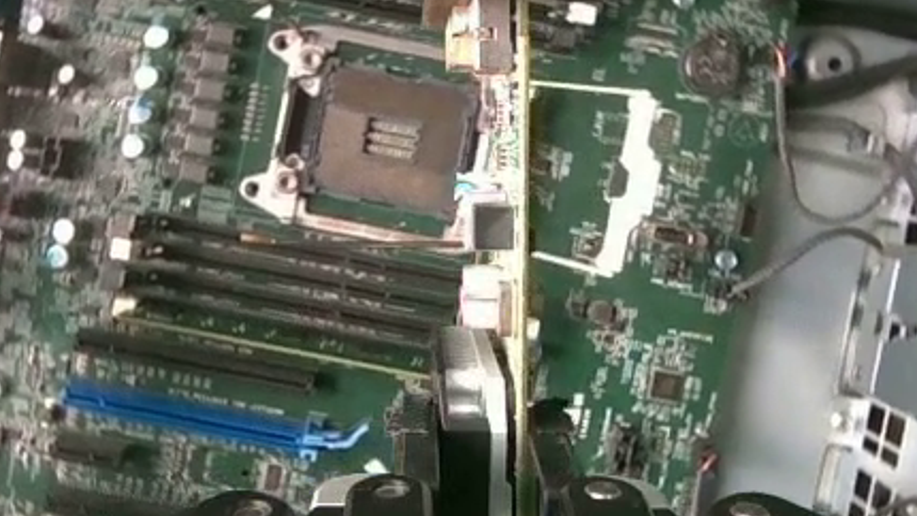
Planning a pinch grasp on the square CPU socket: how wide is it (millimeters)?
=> 61 millimetres
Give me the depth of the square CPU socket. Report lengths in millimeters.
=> 316 millimetres
